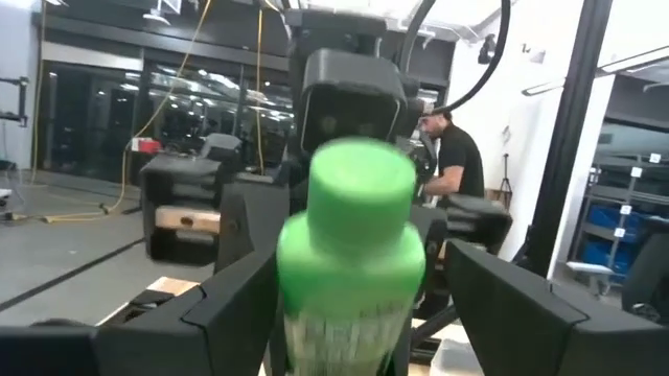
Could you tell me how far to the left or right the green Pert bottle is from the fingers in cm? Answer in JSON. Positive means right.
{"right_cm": -0.7}
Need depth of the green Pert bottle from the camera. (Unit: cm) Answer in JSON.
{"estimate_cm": 7.3}
